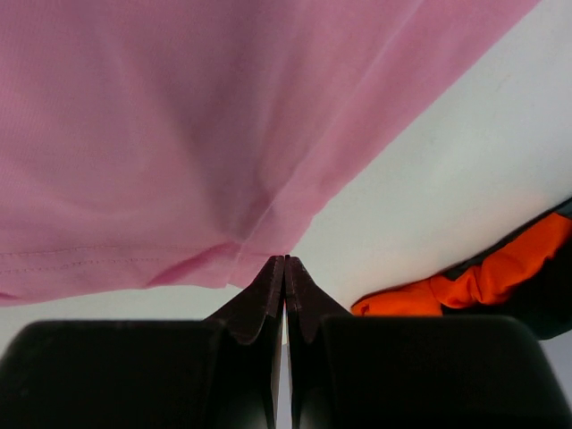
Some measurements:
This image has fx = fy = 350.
Q1. Could you check if pixel x=189, y=85 is closer to the camera than 2.2 inches? Yes or no?
A1. no

Q2. How far is pixel x=359, y=173 from me, looking through this camera (inches)?
A2. About 7.1 inches from the camera.

Q3. Depth check: which is nearer the camera, pixel x=273, y=192 or pixel x=434, y=175?
A3. Pixel x=273, y=192, it seems.

Q4. Estimate how far from the lens pixel x=399, y=178 is. In inches, please.
A4. Somewhere near 7.8 inches.

Q5. Please tell me whether pixel x=554, y=227 or pixel x=200, y=151 is farther from the camera.
A5. Pixel x=554, y=227 is the farther one.

